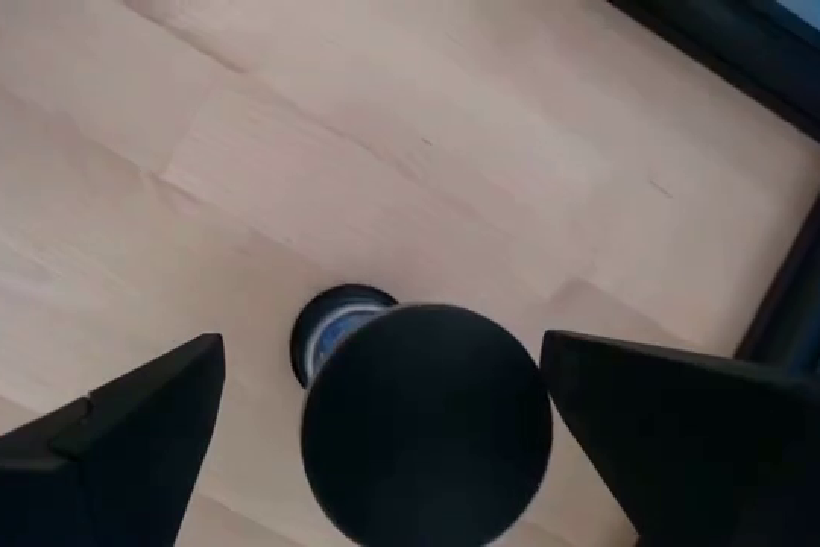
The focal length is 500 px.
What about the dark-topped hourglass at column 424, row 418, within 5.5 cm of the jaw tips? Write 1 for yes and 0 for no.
1
